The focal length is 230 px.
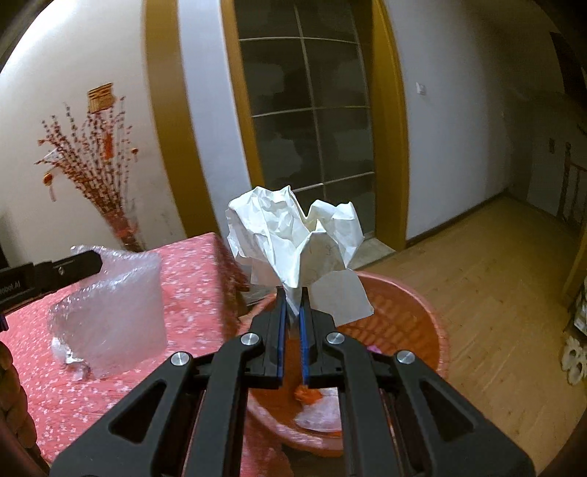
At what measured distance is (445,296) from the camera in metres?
1.145

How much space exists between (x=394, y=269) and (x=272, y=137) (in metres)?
1.190

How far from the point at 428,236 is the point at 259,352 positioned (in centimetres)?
202.7

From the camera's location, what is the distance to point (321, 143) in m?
1.366

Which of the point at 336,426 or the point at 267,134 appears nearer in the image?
the point at 336,426

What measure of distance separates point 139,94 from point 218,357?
1.074m

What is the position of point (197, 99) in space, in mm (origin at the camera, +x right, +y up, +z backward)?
(-404, 595, -775)

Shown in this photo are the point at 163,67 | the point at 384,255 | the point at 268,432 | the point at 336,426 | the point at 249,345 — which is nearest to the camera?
the point at 249,345

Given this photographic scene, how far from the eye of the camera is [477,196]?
189.3 cm

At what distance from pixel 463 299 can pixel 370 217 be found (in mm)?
979

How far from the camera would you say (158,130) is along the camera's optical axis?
29.73 inches

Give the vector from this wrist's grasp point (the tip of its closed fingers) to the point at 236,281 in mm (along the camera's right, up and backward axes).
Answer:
(-163, -84, -501)

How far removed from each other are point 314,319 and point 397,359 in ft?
0.130

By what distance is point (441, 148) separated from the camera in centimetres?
140.7

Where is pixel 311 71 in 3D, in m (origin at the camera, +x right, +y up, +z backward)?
(0.118, 1.045, -1.131)

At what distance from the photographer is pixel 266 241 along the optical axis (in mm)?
125

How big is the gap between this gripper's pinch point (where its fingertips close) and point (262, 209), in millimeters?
58

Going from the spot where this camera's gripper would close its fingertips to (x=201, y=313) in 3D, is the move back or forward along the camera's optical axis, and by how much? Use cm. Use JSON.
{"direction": "forward", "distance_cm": 19.1}

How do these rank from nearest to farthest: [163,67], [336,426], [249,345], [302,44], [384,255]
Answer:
[249,345] → [336,426] → [163,67] → [302,44] → [384,255]

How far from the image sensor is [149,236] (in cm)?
93.5

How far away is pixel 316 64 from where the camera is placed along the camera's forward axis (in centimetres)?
111.5

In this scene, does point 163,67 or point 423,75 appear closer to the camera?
point 163,67

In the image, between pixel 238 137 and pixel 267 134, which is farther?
pixel 267 134

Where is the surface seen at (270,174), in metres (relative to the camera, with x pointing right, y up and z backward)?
(-0.131, 0.393, -1.340)

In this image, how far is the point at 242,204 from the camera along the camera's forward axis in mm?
149

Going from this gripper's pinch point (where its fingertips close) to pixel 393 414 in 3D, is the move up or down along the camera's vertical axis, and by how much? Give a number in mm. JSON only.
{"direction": "down", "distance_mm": 21}

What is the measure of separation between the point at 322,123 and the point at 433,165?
915 millimetres
